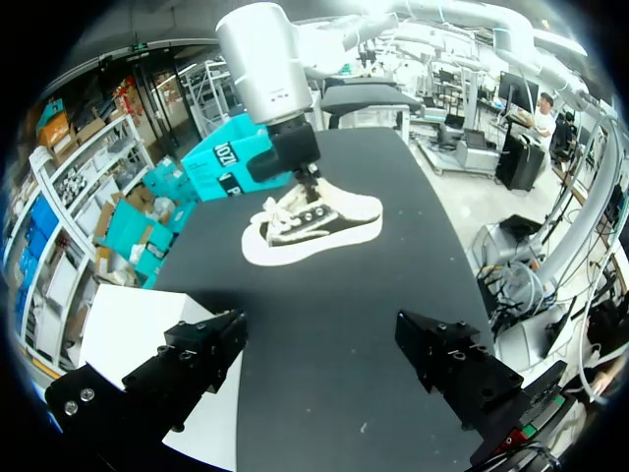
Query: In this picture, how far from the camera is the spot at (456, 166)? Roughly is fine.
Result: Roughly 1.6 metres from the viewpoint.
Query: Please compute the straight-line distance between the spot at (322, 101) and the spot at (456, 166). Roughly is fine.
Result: Straight line: 1.4 metres.
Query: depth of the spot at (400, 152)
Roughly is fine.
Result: About 0.6 metres from the camera.
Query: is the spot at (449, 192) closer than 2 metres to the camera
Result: Yes
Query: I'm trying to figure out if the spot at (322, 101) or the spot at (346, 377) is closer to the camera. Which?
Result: The spot at (346, 377), I think.
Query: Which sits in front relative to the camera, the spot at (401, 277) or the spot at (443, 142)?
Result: the spot at (401, 277)
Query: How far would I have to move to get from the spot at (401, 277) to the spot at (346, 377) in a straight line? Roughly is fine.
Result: Close to 0.2 metres.
